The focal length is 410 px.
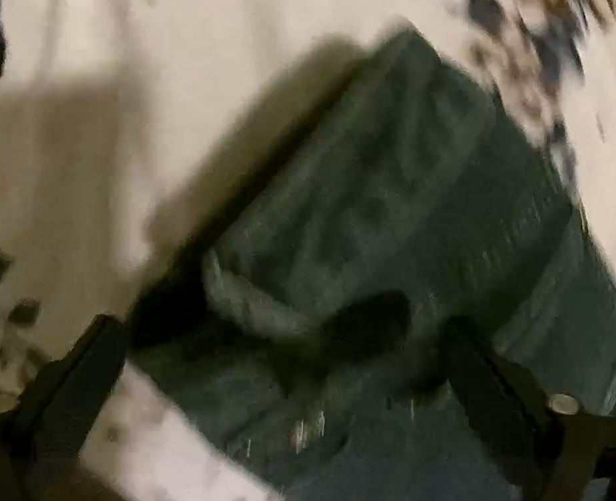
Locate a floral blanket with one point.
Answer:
(158,30)

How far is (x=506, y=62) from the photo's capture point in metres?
0.205

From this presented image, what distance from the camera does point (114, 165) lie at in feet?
0.607

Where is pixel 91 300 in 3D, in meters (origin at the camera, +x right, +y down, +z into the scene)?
(-0.112, 0.029, 0.191)

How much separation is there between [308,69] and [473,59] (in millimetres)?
98

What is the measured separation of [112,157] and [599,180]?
31.2cm

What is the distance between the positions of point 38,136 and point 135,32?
3.00 inches

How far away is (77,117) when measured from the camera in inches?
6.97

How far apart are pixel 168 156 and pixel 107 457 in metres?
0.185

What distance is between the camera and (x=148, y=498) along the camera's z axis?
0.215 meters

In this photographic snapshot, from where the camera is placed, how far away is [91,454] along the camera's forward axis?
0.666 ft

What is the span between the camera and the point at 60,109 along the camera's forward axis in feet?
0.572

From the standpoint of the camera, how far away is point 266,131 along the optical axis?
19.3 cm

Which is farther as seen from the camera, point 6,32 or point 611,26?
point 611,26

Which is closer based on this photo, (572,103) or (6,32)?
(6,32)

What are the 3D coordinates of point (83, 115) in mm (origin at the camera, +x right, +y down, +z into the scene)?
(-115, -67, 177)

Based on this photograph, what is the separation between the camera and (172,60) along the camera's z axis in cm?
17.9
